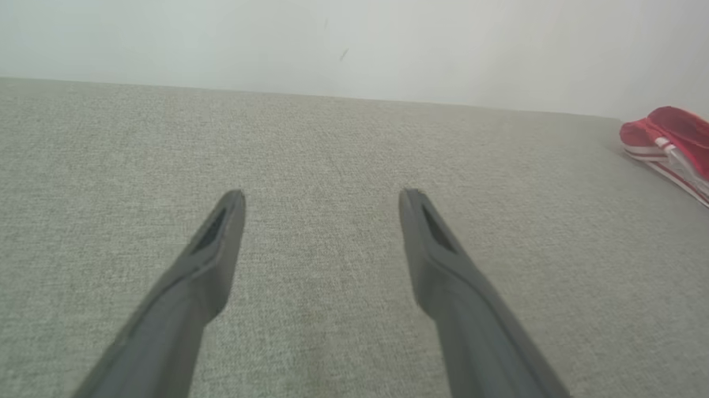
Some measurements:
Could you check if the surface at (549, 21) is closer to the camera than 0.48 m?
No.

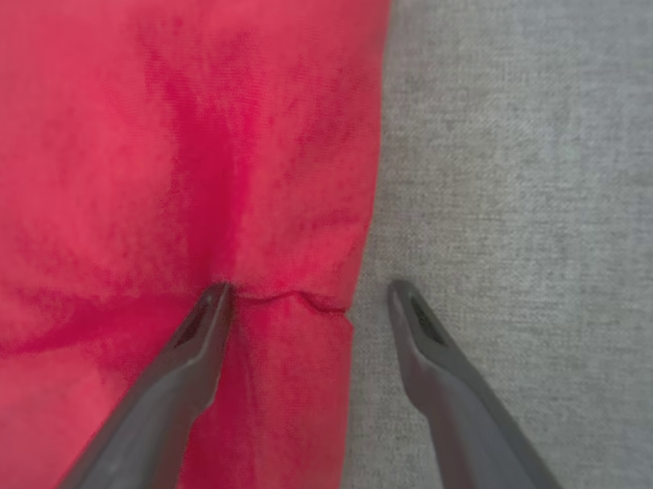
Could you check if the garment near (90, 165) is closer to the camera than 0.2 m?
Yes.

